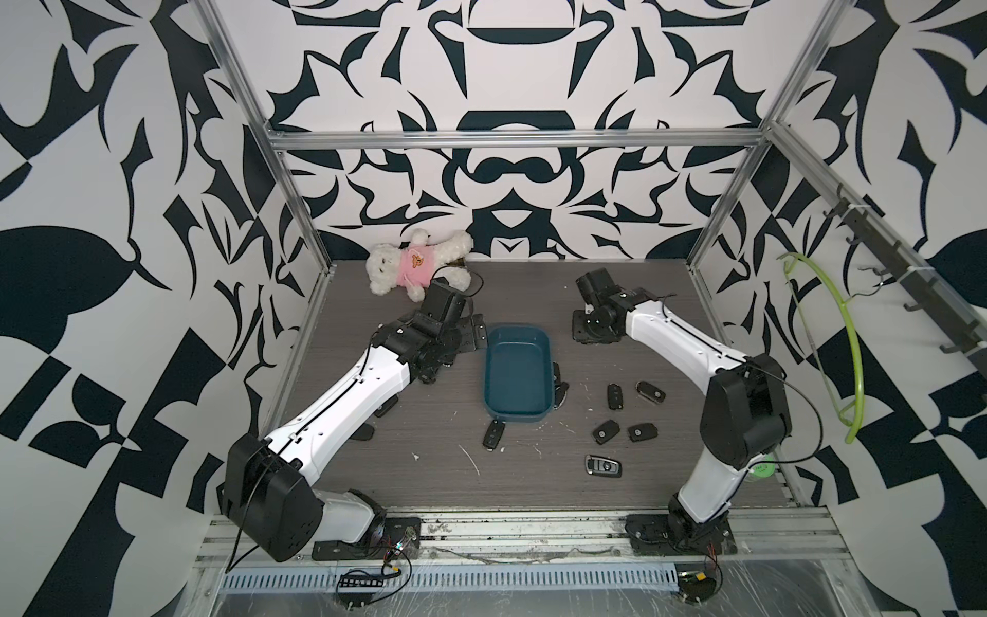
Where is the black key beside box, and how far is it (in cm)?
(561, 387), 95.0 cm
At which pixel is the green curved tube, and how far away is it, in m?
(802, 256), 0.840 m
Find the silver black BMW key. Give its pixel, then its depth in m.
(595, 465), 0.830 m
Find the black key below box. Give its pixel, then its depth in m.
(495, 429), 0.879 m
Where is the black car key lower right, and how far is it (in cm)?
(636, 432), 87.4 cm
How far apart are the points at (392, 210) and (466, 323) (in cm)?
56.1
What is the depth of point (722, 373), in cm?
49.7
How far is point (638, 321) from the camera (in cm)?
62.4
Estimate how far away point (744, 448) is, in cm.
48.1
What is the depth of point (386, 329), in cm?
57.6
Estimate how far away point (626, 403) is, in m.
0.930
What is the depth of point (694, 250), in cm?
123.0
